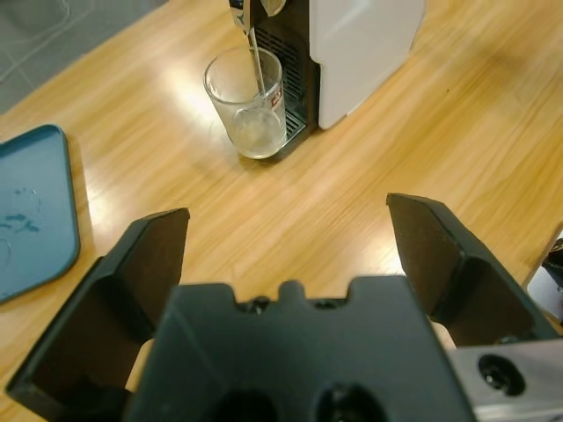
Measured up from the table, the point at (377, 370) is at 229 mm.
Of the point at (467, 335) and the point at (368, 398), the point at (368, 398) is higher.
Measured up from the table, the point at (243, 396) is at 231 mm.
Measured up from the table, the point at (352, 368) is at 229 mm.
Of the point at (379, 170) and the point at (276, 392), the point at (379, 170) is lower.
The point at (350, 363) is 229 mm above the table.
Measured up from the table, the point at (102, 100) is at 0 mm.
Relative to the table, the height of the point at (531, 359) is 223 mm.
